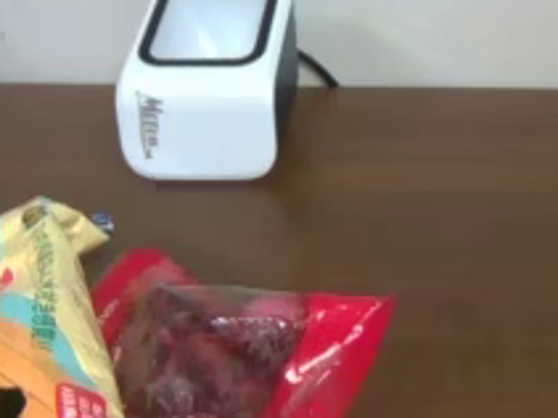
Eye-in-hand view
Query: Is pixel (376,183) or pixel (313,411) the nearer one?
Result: Looks like pixel (313,411).
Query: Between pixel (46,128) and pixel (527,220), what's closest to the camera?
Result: pixel (527,220)
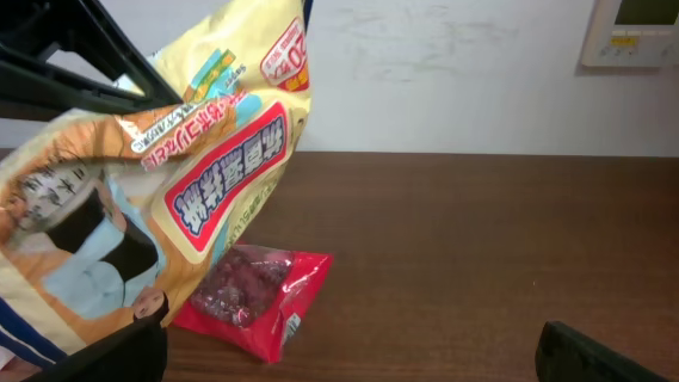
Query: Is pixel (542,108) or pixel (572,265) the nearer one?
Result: Looks like pixel (572,265).
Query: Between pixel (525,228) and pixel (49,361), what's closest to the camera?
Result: pixel (49,361)
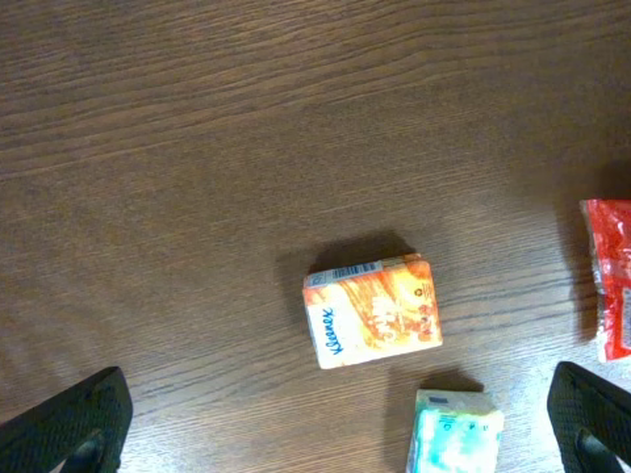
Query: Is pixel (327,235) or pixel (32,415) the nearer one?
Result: Looks like pixel (32,415).
